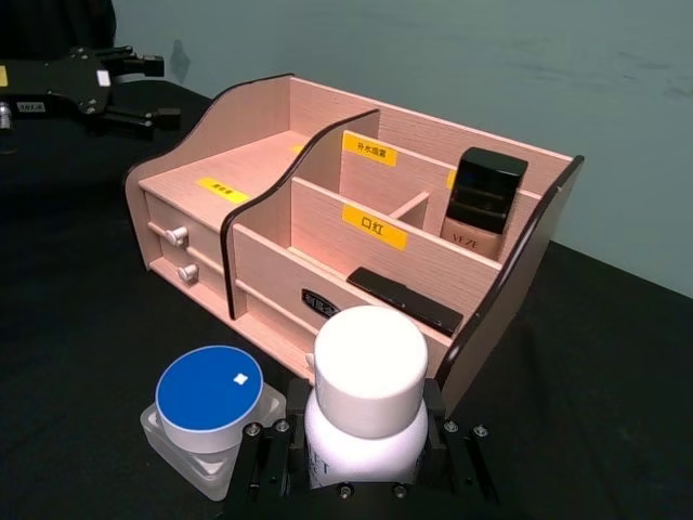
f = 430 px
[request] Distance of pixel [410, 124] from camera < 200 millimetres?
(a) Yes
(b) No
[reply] (b) No
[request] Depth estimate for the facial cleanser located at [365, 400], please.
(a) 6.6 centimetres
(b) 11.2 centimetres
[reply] (b) 11.2 centimetres
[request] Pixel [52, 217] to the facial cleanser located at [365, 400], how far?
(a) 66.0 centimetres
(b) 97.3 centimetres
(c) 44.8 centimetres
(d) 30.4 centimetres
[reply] (c) 44.8 centimetres
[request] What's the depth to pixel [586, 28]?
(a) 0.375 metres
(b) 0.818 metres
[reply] (a) 0.375 metres
